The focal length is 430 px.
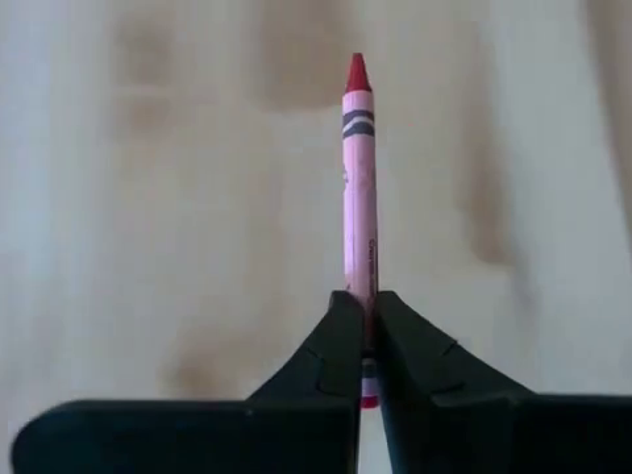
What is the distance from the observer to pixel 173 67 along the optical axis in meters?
0.154

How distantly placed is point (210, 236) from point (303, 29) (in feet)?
0.269

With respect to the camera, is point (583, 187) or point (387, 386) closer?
point (387, 386)

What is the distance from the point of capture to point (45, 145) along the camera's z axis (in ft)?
0.494

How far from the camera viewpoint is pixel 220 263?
0.469ft

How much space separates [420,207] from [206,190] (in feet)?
0.241

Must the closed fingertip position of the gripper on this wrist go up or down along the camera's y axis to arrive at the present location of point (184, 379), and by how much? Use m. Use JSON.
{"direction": "down", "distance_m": 0.026}

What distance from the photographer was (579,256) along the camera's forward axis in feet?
0.460

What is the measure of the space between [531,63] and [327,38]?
0.074 meters

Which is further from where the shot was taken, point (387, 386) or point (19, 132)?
point (19, 132)

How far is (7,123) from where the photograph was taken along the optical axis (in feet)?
0.500

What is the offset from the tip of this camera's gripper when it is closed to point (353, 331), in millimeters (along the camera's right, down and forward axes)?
(-6, -2, -28)

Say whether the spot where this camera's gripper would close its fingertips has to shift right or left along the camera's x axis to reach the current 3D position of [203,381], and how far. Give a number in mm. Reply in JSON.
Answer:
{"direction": "left", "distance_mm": 49}

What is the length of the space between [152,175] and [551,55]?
0.487 feet

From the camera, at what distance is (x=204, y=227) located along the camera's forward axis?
5.71 inches

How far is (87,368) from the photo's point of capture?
0.139 meters

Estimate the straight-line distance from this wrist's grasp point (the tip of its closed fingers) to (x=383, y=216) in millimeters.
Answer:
45

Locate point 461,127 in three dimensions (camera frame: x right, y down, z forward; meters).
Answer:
(0.051, -0.039, 0.148)

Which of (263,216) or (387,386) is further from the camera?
(263,216)

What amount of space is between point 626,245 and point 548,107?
0.054m

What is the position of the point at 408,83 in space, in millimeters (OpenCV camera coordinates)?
(33, -55, 151)

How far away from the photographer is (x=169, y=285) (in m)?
0.142

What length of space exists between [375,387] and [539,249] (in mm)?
85

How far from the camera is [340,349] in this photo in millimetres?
73

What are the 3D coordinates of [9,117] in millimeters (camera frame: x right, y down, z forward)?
(-108, -42, 152)
